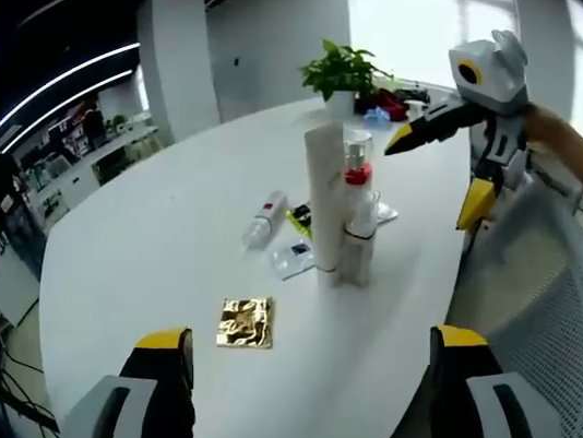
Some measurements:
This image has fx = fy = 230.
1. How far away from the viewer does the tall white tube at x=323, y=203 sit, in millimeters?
About 198 mm.
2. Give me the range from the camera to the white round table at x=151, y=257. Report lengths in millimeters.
It's 343 mm away.
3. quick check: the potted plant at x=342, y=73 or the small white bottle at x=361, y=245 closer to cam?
The small white bottle is in front.
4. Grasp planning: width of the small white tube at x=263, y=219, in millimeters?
I'd put it at 45 mm.
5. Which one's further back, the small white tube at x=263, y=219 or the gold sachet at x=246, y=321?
The small white tube.
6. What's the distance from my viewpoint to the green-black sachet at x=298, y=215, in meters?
I'd say 0.392 m.
